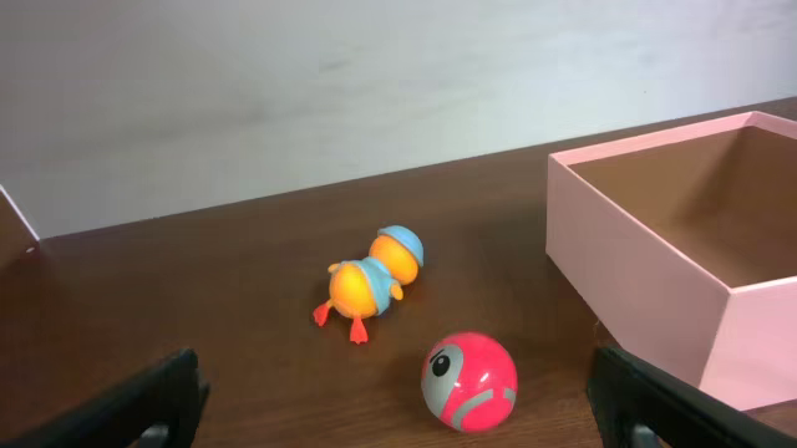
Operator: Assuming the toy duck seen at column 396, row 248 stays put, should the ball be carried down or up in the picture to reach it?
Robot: up
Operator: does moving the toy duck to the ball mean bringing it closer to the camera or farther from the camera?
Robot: closer
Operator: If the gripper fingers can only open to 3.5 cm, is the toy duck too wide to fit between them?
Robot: yes
